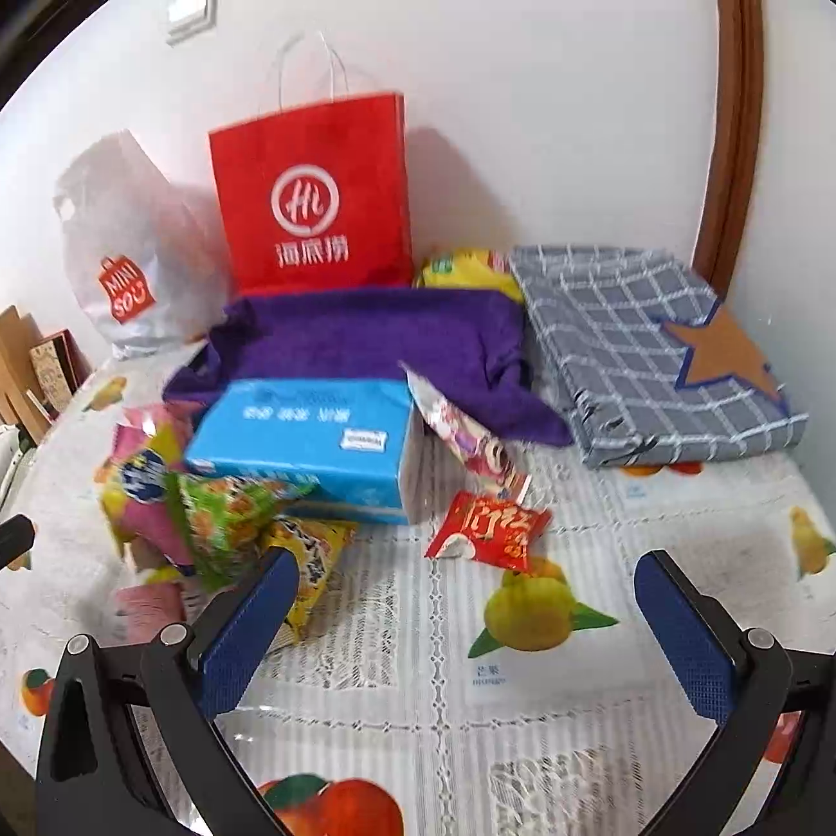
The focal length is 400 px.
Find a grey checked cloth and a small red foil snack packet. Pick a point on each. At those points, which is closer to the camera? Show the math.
Grey checked cloth: pixel (596, 303), depth ≈ 42.6 cm
Small red foil snack packet: pixel (485, 529), depth ≈ 22.5 cm
Compare the depths: 22.5 < 42.6
Closer to the camera: small red foil snack packet
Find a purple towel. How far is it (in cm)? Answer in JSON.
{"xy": [460, 337], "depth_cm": 41.1}
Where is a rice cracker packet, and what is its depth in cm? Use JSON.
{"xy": [314, 541], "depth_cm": 19.7}
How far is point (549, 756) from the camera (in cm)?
14.8
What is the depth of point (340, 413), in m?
0.240
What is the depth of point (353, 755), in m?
0.145
